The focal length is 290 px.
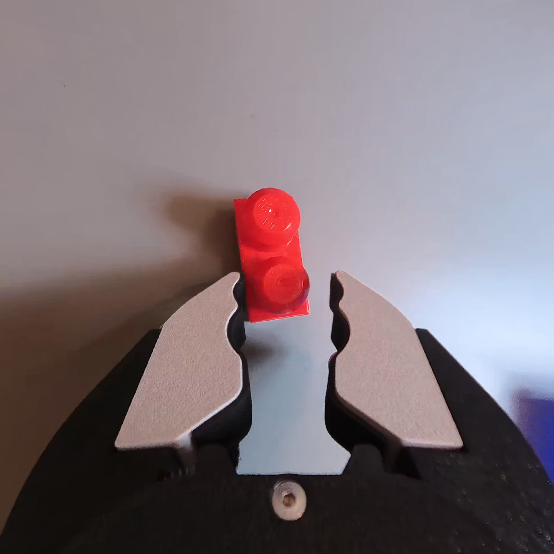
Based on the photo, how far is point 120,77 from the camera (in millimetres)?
172

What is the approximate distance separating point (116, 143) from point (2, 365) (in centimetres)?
12.5

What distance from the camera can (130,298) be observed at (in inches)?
6.24

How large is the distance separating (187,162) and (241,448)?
6.33 inches

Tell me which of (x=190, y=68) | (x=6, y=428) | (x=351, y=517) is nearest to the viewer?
(x=351, y=517)

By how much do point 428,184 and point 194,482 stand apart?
0.206 m

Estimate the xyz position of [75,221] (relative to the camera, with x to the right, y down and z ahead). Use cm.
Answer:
(-10.4, -2.8, 16.0)

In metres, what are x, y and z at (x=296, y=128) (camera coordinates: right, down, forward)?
(0.013, -0.089, 0.184)

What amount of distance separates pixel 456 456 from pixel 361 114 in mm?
194

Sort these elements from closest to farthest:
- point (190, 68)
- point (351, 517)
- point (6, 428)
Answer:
1. point (351, 517)
2. point (6, 428)
3. point (190, 68)

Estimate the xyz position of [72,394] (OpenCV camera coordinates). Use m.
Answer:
(-0.102, 0.060, 0.149)

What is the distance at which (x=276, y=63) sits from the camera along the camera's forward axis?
7.35 inches

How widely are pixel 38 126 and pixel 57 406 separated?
143 mm

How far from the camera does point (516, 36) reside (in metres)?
0.216

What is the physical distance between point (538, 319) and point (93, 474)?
0.255 metres

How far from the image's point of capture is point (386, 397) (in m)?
0.069

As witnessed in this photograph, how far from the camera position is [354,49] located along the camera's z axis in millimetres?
196

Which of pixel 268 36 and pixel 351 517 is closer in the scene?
pixel 351 517

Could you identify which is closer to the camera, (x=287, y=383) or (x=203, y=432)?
(x=203, y=432)

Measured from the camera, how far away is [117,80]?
6.76 inches

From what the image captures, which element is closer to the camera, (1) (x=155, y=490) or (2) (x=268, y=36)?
(1) (x=155, y=490)

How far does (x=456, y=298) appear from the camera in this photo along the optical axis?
0.609 ft

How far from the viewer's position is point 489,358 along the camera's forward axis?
18.4cm
